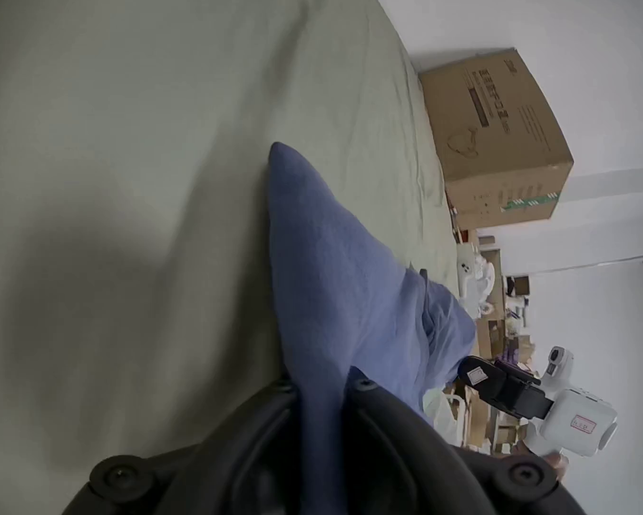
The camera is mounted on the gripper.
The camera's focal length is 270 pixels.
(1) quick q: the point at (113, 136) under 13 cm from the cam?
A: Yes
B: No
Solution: A
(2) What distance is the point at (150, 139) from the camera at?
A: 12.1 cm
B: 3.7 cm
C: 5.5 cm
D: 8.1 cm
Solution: D
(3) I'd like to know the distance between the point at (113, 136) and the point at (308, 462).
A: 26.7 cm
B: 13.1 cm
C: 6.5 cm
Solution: B
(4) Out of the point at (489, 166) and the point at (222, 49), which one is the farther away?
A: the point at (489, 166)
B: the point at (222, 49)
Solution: A
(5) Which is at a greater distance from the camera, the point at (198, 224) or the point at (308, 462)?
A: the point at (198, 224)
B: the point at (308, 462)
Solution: A
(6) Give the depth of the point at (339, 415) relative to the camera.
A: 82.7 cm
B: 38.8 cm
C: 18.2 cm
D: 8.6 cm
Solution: D
